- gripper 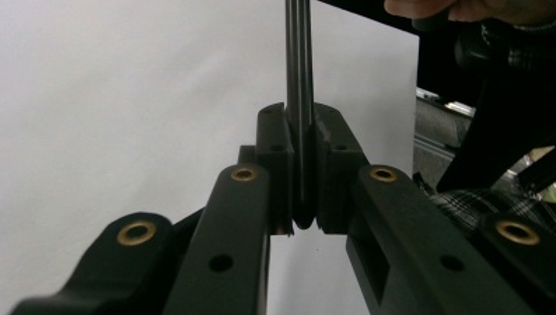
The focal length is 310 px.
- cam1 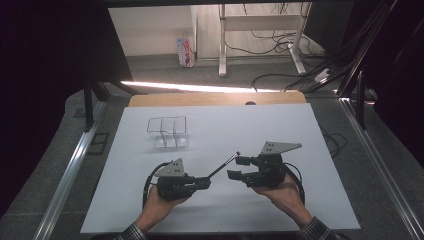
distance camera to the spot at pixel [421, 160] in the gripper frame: 120.7 cm.
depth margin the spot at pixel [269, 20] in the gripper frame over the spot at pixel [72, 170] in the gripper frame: 21.0 cm.
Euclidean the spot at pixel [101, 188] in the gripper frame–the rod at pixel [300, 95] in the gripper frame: 15.6 cm.
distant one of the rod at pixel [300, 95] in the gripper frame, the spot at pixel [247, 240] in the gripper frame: The rod at pixel [300, 95] in the gripper frame.
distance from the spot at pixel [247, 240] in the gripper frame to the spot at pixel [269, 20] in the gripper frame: 40.7 cm.
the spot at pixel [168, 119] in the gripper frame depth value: 25.1 cm.
